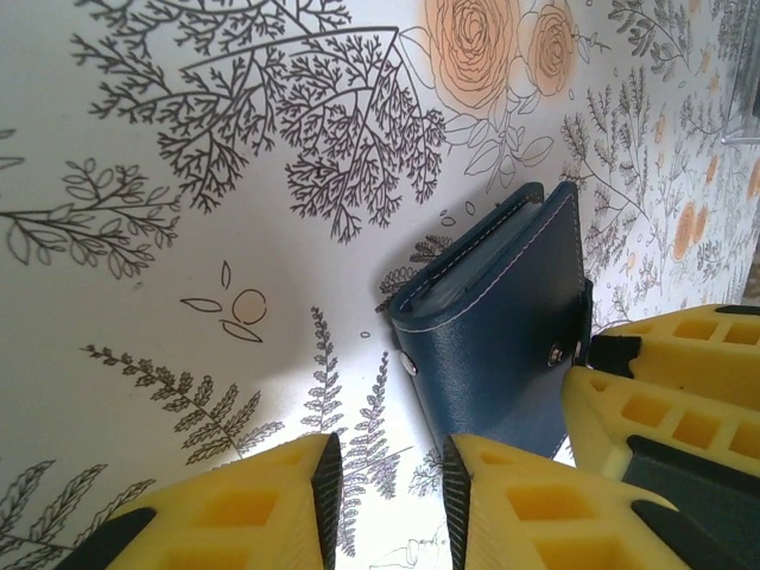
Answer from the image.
approach-axis distance from the jaw tips to the card holder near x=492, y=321: 3 cm
the card holder left/right of gripper: right
Cam-frame fingertip up/down to face the card holder: up
